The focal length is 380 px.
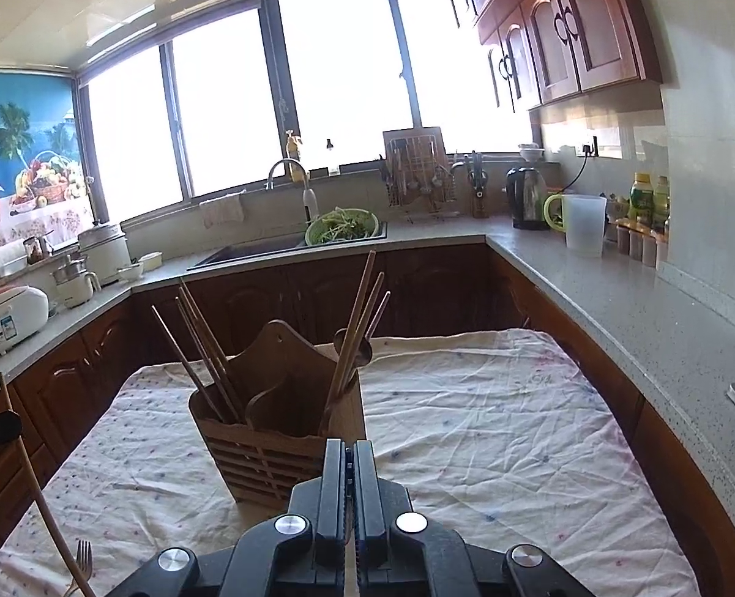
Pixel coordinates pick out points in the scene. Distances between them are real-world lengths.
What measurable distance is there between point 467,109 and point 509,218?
0.712 meters

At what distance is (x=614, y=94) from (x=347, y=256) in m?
1.033

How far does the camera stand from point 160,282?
1376mm

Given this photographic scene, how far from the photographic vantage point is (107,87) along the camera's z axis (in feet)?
5.702

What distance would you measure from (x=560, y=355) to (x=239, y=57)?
2.156 metres

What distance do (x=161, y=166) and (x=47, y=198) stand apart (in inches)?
28.93

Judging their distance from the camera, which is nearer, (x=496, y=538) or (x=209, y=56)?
(x=496, y=538)

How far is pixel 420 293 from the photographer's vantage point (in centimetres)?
134.6

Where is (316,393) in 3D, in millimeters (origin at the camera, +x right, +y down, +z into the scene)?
(-46, 86, 332)

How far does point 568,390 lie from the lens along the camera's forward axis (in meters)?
0.455

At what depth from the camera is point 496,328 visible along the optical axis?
3.960 ft

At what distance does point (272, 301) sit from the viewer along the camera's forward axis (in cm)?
138.7

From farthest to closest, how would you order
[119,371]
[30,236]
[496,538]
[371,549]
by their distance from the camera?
[30,236]
[119,371]
[496,538]
[371,549]

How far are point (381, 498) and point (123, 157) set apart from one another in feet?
8.427

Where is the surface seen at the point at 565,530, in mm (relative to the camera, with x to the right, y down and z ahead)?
(188, 203, 263)

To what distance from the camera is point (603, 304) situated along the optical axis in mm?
592

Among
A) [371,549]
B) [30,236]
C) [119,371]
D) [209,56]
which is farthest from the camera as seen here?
[209,56]

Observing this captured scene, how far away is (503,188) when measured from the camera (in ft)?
5.274

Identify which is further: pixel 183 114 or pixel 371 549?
pixel 183 114

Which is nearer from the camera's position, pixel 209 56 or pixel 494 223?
pixel 494 223

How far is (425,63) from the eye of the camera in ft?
5.661

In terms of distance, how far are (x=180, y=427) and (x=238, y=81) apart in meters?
1.987

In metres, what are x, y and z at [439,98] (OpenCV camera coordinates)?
(0.388, -1.072, 1.783)
